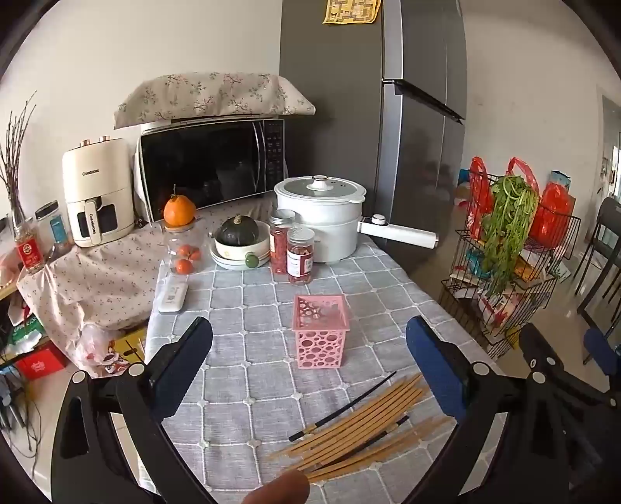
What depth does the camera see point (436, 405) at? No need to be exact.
29 cm
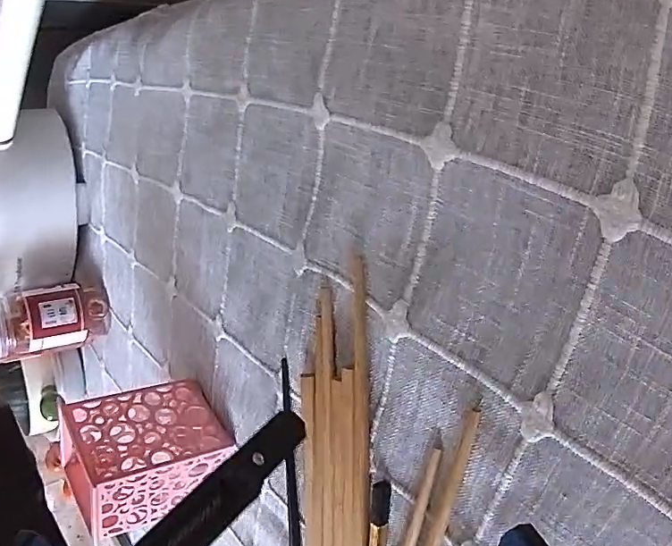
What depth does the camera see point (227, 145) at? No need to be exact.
31 cm
